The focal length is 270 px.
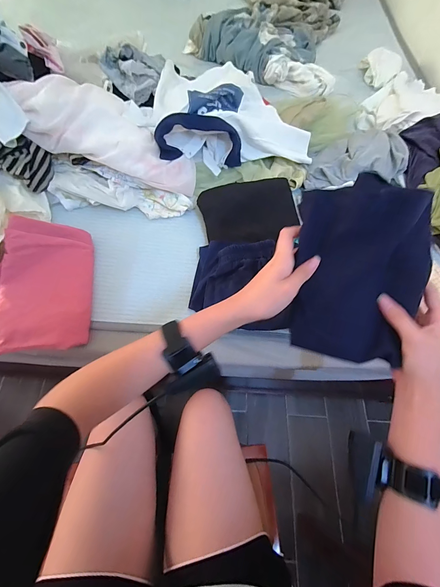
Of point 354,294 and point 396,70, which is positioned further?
point 396,70

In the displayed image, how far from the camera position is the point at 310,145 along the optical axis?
2.479 ft

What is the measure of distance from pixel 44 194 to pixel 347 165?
72.7 cm

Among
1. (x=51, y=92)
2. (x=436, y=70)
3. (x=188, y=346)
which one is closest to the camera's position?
(x=188, y=346)

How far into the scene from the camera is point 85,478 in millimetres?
444

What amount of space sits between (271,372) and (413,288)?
14.40 inches

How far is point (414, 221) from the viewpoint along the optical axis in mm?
307

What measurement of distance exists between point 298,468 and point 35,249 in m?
1.013

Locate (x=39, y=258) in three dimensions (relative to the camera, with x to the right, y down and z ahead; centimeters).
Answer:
(-35.4, -6.8, 51.4)

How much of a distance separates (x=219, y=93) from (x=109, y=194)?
0.371m

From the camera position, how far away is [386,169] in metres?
0.656

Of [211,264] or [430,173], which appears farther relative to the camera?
[430,173]

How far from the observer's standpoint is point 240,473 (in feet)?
1.589

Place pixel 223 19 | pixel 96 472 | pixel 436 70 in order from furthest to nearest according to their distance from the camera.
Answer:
pixel 436 70 > pixel 223 19 > pixel 96 472

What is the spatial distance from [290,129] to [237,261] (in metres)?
0.438

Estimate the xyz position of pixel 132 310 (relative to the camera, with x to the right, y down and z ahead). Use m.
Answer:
(-0.182, 0.035, 0.555)

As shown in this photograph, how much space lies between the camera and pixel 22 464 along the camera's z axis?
23.2 centimetres

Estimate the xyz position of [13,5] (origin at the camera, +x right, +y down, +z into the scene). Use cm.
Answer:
(-80.4, -112.3, 101.3)

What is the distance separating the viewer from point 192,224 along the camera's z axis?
2.071 ft

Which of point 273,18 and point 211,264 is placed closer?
point 211,264

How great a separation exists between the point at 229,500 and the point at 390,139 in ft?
2.874

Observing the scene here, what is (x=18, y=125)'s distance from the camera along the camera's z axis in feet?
1.895

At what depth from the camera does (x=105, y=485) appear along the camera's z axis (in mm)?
440
